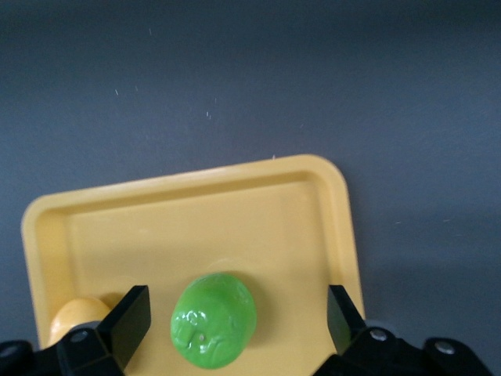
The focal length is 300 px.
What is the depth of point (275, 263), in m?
0.297
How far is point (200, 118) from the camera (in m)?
0.304
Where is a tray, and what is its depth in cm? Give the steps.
Pixel: (268, 222)
Endpoints: (34, 304), (355, 257)
Apparent size = sqrt((355 - 34)^2 + (304 - 257)^2) = 324 px
Actual size ≈ 31.5 cm
Distance from the camera = focal length * actual size / apparent size = 300 * 31.5 / 324 = 29.2 cm
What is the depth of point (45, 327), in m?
0.297
